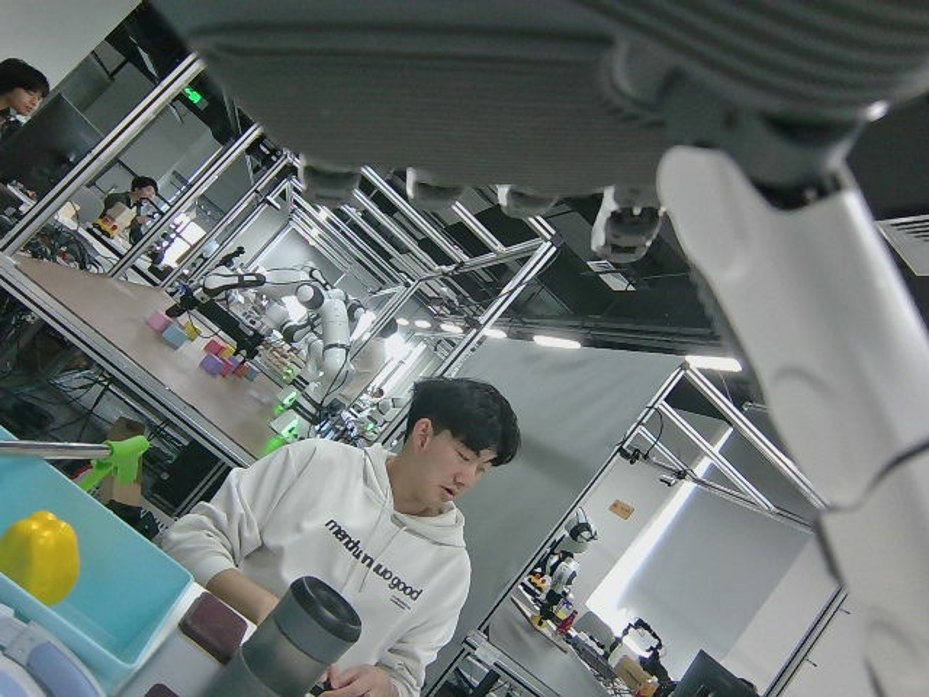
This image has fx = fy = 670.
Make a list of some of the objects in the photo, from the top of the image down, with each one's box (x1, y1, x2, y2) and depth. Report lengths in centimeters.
green clamp: [80, 436, 151, 491]; 90.4 cm
light blue plastic bin: [0, 456, 192, 694]; 74.0 cm
yellow bell pepper: [0, 511, 80, 604]; 62.1 cm
dark gray cylindrical cup: [206, 576, 361, 697]; 56.1 cm

